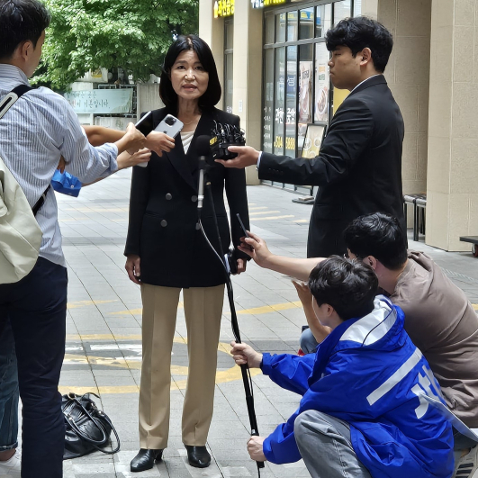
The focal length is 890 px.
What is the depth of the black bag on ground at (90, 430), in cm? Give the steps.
Edges: (88, 392), (88, 454)
Actual span ~ 30.8 cm
Span in the image = 454 - 392 = 62 px
Distance = focal length * actual span / span in the image = 890 * 30.8 / 62 = 442.1 cm
